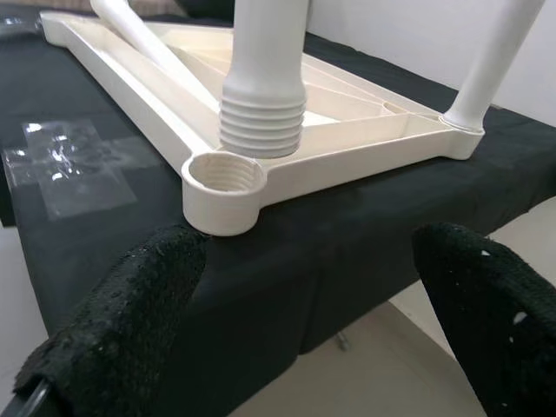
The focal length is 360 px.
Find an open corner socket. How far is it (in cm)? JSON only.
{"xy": [223, 178], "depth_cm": 24.5}
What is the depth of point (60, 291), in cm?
18.5
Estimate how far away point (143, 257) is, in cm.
7.4
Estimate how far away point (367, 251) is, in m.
0.284
